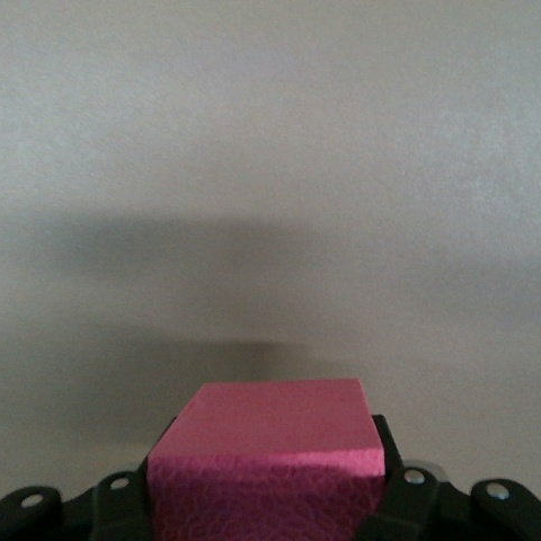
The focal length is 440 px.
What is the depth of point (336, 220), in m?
0.22
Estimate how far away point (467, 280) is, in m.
0.22
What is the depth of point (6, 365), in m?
0.25
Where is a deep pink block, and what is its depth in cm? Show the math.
Position in the image: (266, 461)
Endpoints: (149, 459), (383, 459)
Apparent size = 383 - 149 = 234 px
Physical size ≈ 5.9 cm
Depth = focal length · physical size / apparent size = 440 · 5.9 / 234 = 11.1 cm
